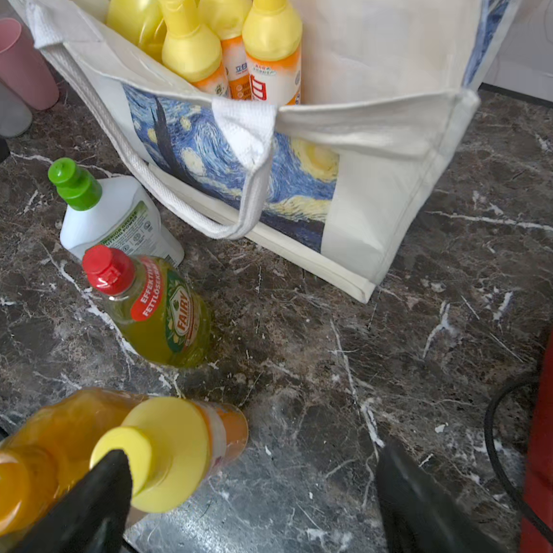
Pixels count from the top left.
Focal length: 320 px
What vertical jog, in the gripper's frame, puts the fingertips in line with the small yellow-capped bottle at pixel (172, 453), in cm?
Go 5.6 cm down.
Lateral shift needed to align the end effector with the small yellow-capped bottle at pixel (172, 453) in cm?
Just about 4.1 cm to the left.
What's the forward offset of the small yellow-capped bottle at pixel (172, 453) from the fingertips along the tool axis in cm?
Approx. 4.5 cm.
